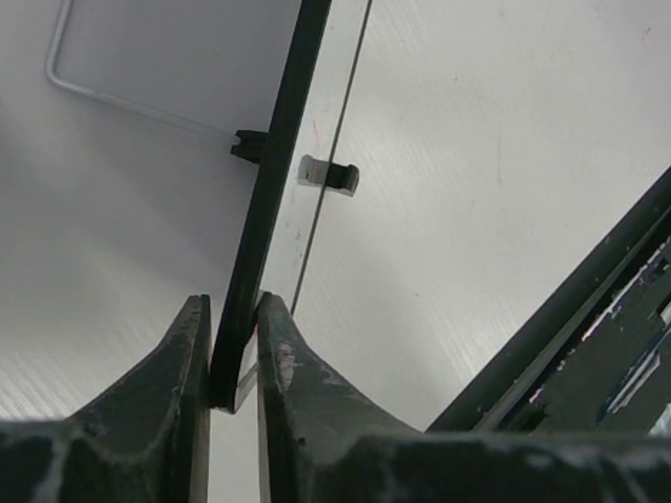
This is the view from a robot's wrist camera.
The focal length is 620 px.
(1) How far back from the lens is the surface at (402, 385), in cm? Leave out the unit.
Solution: 39.5
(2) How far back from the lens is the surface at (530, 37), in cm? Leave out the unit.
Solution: 44.6
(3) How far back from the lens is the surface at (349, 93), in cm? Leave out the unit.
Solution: 35.9
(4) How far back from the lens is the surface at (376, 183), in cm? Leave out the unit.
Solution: 37.4
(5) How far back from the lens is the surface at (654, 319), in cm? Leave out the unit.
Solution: 54.5
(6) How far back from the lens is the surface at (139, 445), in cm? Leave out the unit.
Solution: 6.5
